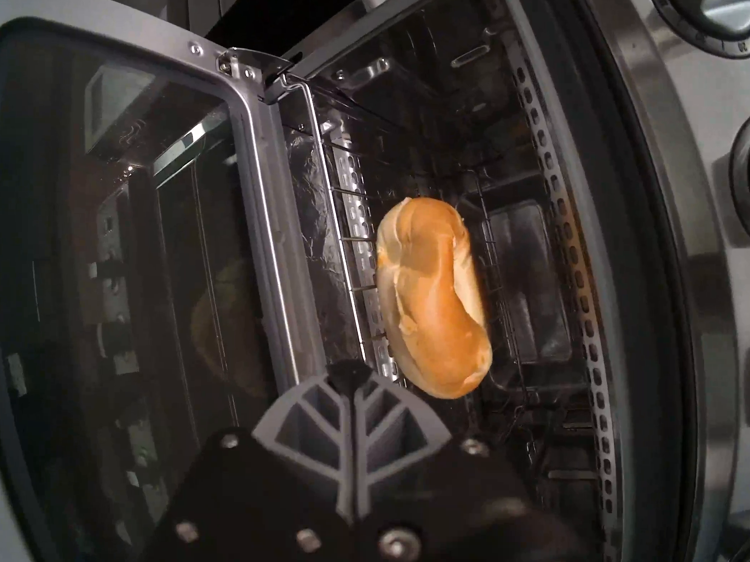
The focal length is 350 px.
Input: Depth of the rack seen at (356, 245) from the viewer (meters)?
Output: 0.278m
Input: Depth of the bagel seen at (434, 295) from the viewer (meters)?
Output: 0.154m
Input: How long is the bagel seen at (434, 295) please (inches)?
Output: 4.2in
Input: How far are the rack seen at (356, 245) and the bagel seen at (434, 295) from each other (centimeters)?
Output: 13.2cm
